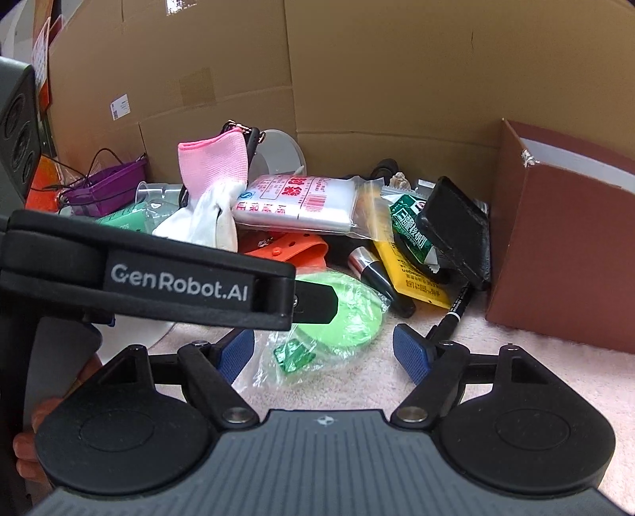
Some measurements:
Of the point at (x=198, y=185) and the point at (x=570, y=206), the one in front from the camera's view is the point at (x=570, y=206).
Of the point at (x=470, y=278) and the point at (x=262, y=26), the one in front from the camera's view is the point at (x=470, y=278).
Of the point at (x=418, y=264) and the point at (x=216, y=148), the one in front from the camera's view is the point at (x=418, y=264).
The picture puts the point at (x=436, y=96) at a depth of 25.7 cm.
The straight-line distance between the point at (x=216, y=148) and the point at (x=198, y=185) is 3.9 cm.
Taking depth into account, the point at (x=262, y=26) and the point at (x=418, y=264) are 33.4 cm apart.
